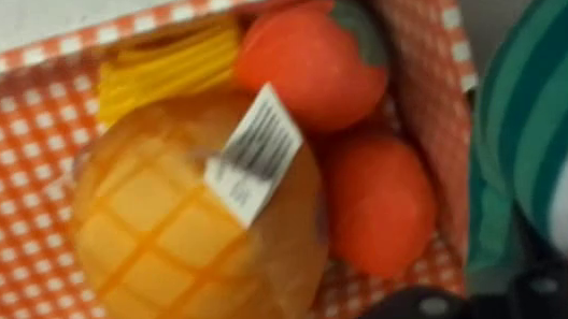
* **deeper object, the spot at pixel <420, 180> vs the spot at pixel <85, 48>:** The spot at pixel <420, 180>.
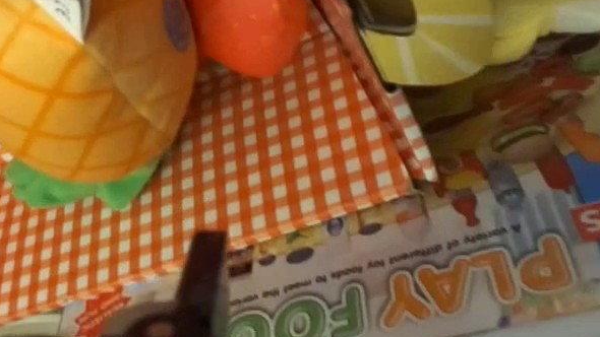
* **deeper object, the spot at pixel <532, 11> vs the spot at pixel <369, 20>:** The spot at pixel <532, 11>.
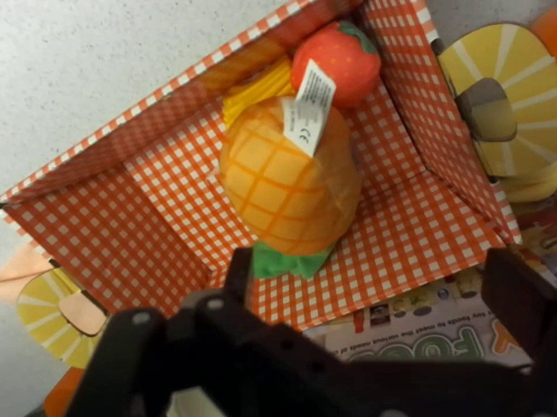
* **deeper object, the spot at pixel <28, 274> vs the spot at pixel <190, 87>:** The spot at pixel <28, 274>.
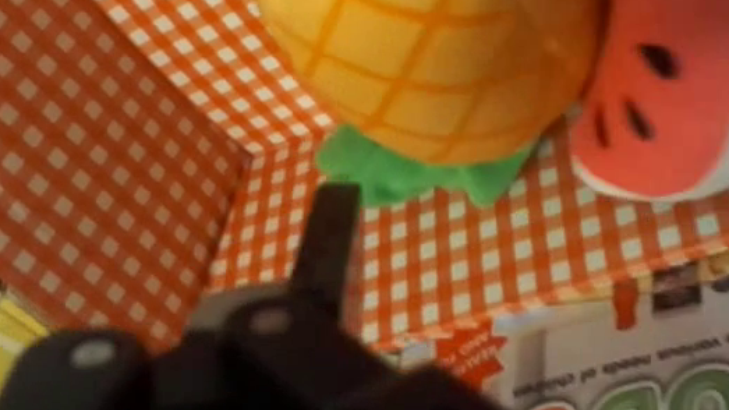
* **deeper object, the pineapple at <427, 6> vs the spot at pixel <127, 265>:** The spot at pixel <127, 265>.
